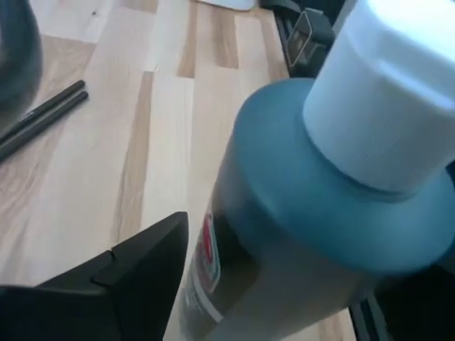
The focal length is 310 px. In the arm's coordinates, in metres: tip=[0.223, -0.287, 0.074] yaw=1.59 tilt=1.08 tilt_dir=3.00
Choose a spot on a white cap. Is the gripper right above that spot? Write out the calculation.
White cap: pixel (424, 104)
Going straight down, the gripper lands at: (226, 303)
Gap right in the picture: about -0.005 m (measured parallel to the ground, though from here the point appears right of the landing spot)
Gap up in the picture: about -0.022 m (measured parallel to the ground, though from here the point appears above the landing spot)
Picture right, in the arm's axes = (cos(yaw), sin(yaw)) = (cos(1.59), sin(1.59)) = (-0.019, 1.000)
Picture up, in the arm's axes = (-sin(yaw), cos(yaw)) = (-1.000, -0.019)
Move = gap right * picture right + gap up * picture up = -0.005 * (-0.019, 1.000) + (-0.022) * (-1.000, -0.019) = (0.022, -0.005) m
Goal = tip + move = (0.223, -0.287) + (0.022, -0.005) = (0.245, -0.292) m
Length of the move = sqrt(0.022^2 + (-0.005)^2) = 0.023 m
Lined up (within 0.02 m)? 0.023 >= 0.02, so no
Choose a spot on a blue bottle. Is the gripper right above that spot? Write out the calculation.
Blue bottle: pixel (382, 211)
Going straight down, the gripper lands at: (226, 303)
Gap right in the picture: about 0.000 m
Gap up in the picture: about -0.026 m (measured parallel to the ground, though from here the point appears above the landing spot)
Picture right, in the arm's axes = (cos(yaw), sin(yaw)) = (cos(1.59), sin(1.59)) = (-0.019, 1.000)
Picture up, in the arm's axes = (-sin(yaw), cos(yaw)) = (-1.000, -0.019)
Move = gap right * picture right + gap up * picture up = 0.000 * (-0.019, 1.000) + (-0.026) * (-1.000, -0.019) = (0.026, 0.000) m
Goal = tip + move = (0.223, -0.287) + (0.026, 0.000) = (0.249, -0.287) m
Length of the move = sqrt(0.026^2 + 0.000^2) = 0.026 m
Lined up (within 0.02 m)? 0.026 >= 0.02, so no
